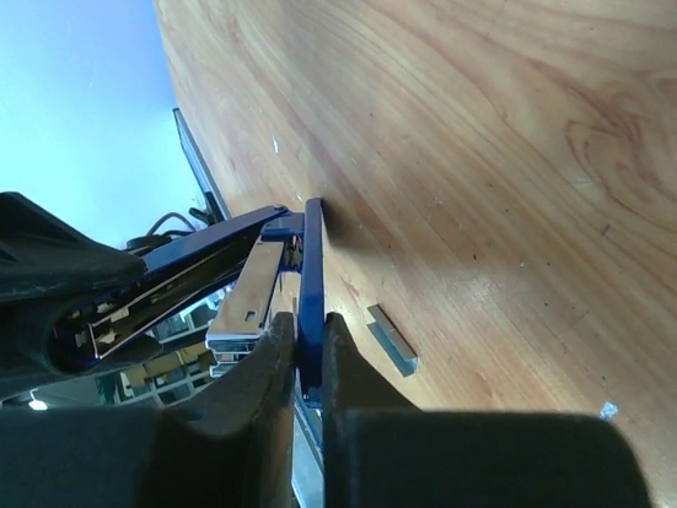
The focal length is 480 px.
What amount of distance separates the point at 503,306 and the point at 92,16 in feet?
2.421

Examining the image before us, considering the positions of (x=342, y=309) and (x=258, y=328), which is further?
(x=342, y=309)

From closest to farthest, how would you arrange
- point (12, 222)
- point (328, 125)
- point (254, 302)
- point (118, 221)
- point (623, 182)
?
point (623, 182), point (254, 302), point (12, 222), point (328, 125), point (118, 221)

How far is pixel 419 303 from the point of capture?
19.7 cm

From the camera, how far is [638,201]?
95mm

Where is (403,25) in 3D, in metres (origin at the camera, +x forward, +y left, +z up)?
(0.149, -0.020, 0.071)

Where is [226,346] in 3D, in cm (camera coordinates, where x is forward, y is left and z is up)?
(14.1, 3.3, -2.8)

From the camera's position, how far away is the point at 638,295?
0.334 ft

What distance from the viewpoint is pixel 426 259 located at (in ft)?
0.593

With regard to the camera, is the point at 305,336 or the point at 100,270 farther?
the point at 100,270

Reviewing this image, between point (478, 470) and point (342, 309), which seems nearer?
point (478, 470)

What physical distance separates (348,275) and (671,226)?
186 millimetres

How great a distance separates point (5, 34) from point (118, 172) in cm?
26.8

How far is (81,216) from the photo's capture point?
2.876ft

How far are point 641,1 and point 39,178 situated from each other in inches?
35.44

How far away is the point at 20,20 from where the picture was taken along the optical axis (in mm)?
629

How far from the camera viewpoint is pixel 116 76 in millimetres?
736

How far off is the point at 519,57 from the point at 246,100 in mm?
275

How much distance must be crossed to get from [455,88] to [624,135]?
54 mm

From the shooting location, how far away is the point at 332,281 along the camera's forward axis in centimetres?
29.7

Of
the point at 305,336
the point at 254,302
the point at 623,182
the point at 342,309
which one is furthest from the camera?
the point at 342,309

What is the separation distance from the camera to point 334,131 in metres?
0.222

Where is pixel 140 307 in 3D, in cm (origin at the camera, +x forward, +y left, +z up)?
(18.0, 7.5, -2.0)
